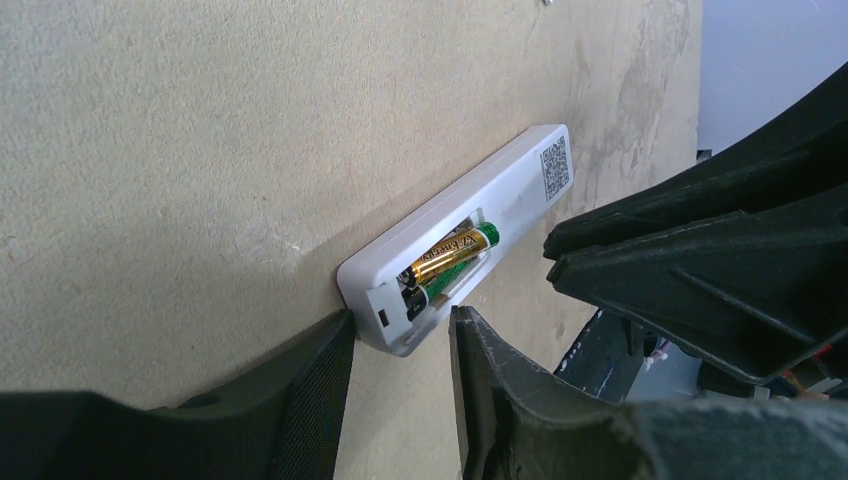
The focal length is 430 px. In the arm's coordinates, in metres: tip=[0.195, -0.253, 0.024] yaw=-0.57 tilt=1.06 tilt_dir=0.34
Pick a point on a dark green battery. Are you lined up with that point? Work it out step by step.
Dark green battery: pixel (419, 295)
Where the gripper would land if lowered straight down: (407, 314)
Error right in the image: about 0.003 m
Error up in the image: about 0.006 m
Image right, in the arm's axes = (cos(yaw), sin(yaw)) = (cos(-0.57), sin(-0.57)) = (0.842, -0.540)
Image up, in the arm's axes = (-sin(yaw), cos(yaw)) = (0.540, 0.842)
Move = error right * image right + error up * image up = 0.003 * (0.842, -0.540) + 0.006 * (0.540, 0.842) = (0.006, 0.003) m
New position = tip + move = (0.195, -0.253) + (0.006, 0.003) = (0.201, -0.250) m
Length of the move = sqrt(0.006^2 + 0.003^2) = 0.007 m
Lined up (within 0.02 m)? 0.007 < 0.02, so yes
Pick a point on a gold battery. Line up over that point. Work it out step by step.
Gold battery: pixel (475, 240)
Where the gripper would land if lowered straight down: (407, 314)
Error right in the image: about 0.028 m
Error up in the image: about 0.024 m
Image right, in the arm's axes = (cos(yaw), sin(yaw)) = (cos(-0.57), sin(-0.57)) = (0.842, -0.540)
Image up, in the arm's axes = (-sin(yaw), cos(yaw)) = (0.540, 0.842)
Move = error right * image right + error up * image up = 0.028 * (0.842, -0.540) + 0.024 * (0.540, 0.842) = (0.037, 0.005) m
New position = tip + move = (0.195, -0.253) + (0.037, 0.005) = (0.232, -0.248) m
Length of the move = sqrt(0.037^2 + 0.005^2) = 0.037 m
Lined up before moving (within 0.02 m)? 0.037 >= 0.02, so no
